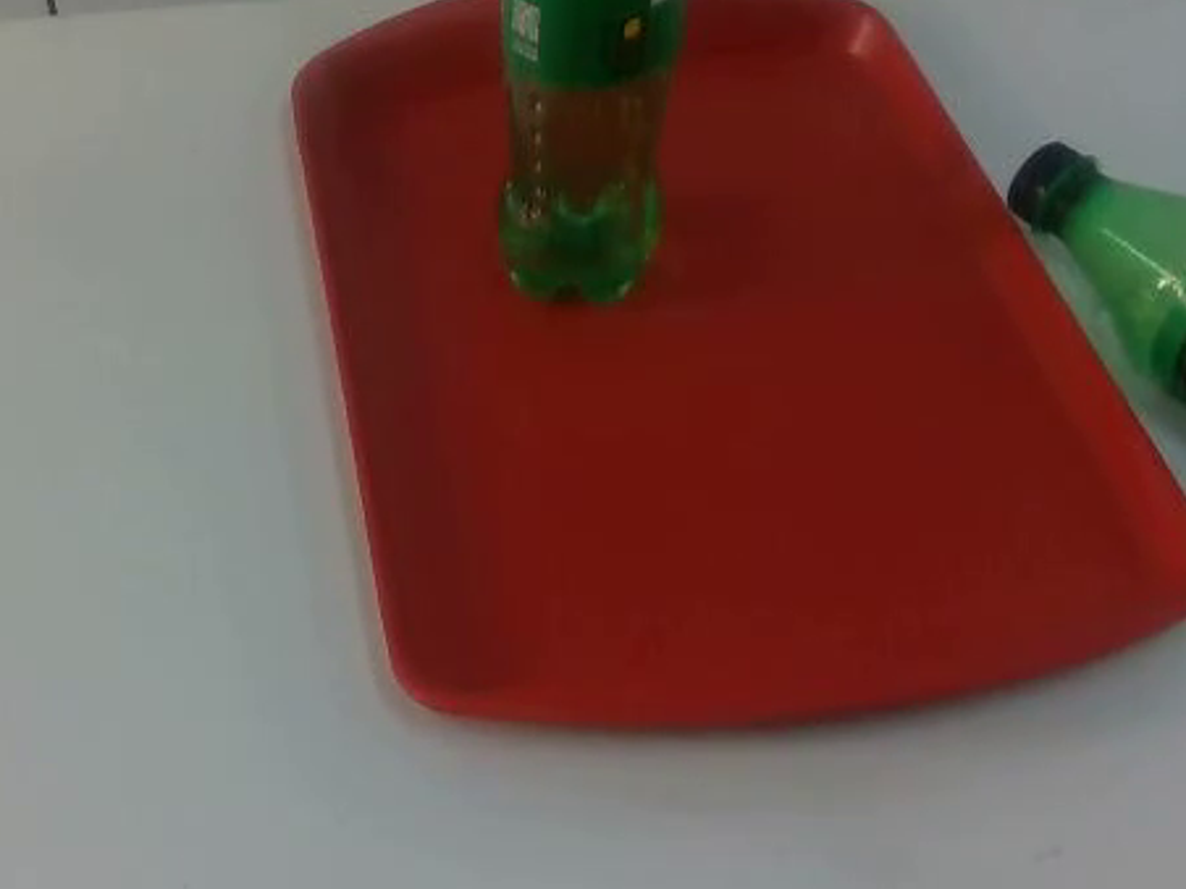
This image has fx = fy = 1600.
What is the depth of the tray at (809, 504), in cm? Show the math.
Physical size ≈ 25.8 cm
Edge pixels: (346, 413), (1050, 280)
Size in the image = √((1050 - 346)² + (413 - 280)²) = 716 px
Depth = focal length × physical size / size in the image = 1600 × 25.8 / 716 = 57.7 cm
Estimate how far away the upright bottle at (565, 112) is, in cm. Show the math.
Physical size ≈ 5.1 cm
Edge pixels: (511, 112), (666, 114)
Size in the image = √((666 - 511)² + (114 - 112)²) = 155 px
Depth = focal length × physical size / size in the image = 1600 × 5.1 / 155 = 52.6 cm
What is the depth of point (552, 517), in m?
0.523
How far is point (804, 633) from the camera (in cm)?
49.1
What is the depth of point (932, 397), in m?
0.556
